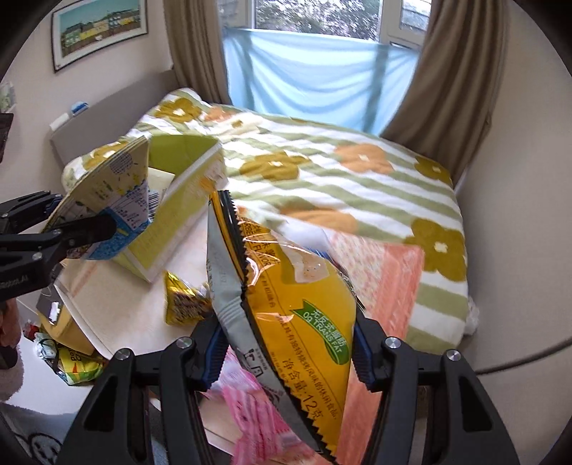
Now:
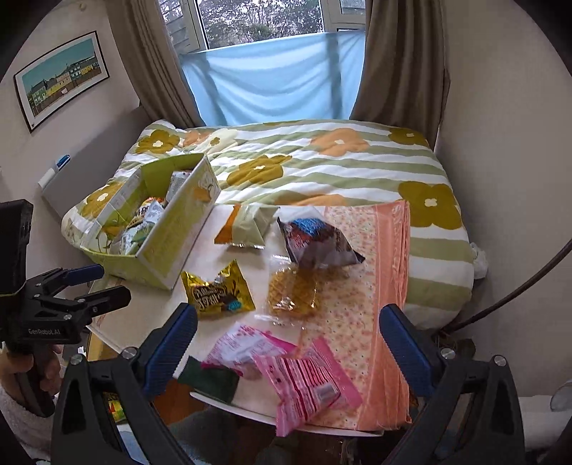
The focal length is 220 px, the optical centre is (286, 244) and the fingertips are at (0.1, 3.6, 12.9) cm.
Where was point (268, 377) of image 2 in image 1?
[234, 411]
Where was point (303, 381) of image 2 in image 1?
[269, 426]
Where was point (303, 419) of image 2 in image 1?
[261, 460]
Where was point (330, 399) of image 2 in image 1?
[292, 445]
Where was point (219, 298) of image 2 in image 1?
[200, 312]
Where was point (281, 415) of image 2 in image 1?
[239, 450]
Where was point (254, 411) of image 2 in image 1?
[214, 432]
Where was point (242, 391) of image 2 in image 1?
[204, 412]
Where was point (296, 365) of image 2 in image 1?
[265, 409]
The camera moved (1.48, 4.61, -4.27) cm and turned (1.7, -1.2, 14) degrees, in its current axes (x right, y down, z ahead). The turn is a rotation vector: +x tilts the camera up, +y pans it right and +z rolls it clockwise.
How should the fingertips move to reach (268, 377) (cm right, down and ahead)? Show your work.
Match in image 1: (234, 411)
Lens distortion: too large to triangulate
Estimated depth ≈ 23.0 cm
Right of the camera ≈ -2.2 cm
Down from the camera ≈ 16.1 cm
Offset = (right, down, depth) - fingertips = (-2.2, 16.1, 23.0) - (0.1, 3.6, 12.9) = (-2.3, 12.5, 10.1) cm
Would the fingertips close on that exact spot? no
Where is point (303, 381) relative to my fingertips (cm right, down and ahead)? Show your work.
Match in image 1: (269, 426)
Lens distortion: too large to triangulate
Estimated depth ≈ 21.3 cm
Right of the camera ≈ 1.9 cm
Down from the camera ≈ 15.5 cm
Offset = (right, down, depth) - fingertips = (1.9, 15.5, 21.3) - (0.1, 3.6, 12.9) = (1.8, 11.9, 8.4) cm
Would the fingertips close on that exact spot? no
